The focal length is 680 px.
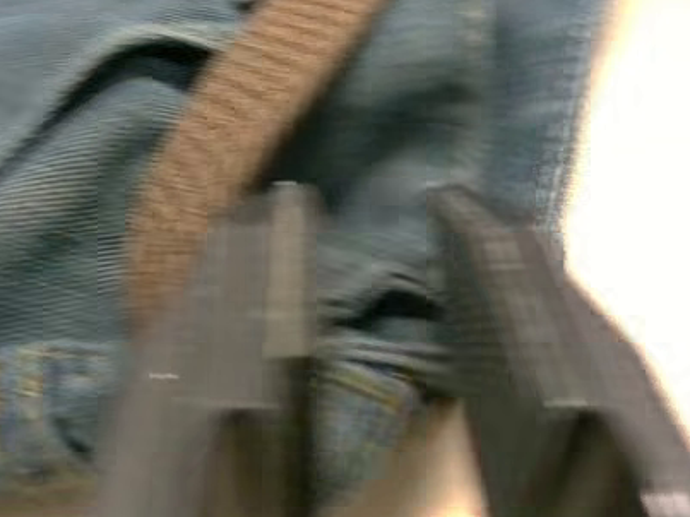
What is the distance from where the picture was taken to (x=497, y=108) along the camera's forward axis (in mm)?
117

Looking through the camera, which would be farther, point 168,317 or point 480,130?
point 480,130

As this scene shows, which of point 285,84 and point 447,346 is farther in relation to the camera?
point 285,84

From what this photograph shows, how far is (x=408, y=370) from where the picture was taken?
0.295ft

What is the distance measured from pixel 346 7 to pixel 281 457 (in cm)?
8.0

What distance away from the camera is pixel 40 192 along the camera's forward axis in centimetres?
10.7

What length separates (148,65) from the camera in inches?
4.84

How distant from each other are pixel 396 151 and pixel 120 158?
0.152ft

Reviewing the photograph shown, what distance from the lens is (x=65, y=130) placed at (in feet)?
0.379

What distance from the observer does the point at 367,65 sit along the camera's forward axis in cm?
11.4

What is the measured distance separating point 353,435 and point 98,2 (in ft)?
0.363

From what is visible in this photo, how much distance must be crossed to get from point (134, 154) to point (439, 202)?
2.17 inches

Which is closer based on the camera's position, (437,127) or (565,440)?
(565,440)

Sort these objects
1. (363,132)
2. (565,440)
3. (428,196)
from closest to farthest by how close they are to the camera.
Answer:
(565,440) → (428,196) → (363,132)

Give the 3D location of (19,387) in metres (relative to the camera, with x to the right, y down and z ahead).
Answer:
(-0.045, 0.018, 0.092)

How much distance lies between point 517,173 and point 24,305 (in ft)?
0.261

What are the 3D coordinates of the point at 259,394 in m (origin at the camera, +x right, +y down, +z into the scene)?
(-0.008, 0.012, 0.061)

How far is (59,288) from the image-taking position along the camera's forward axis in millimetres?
102

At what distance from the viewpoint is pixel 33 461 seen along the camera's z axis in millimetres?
89

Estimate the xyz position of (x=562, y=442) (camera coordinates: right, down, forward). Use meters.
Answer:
(0.019, 0.016, 0.063)

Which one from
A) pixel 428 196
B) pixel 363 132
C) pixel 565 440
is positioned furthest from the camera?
pixel 363 132

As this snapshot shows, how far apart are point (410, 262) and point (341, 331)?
17 millimetres

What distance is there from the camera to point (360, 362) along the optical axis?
0.088 metres
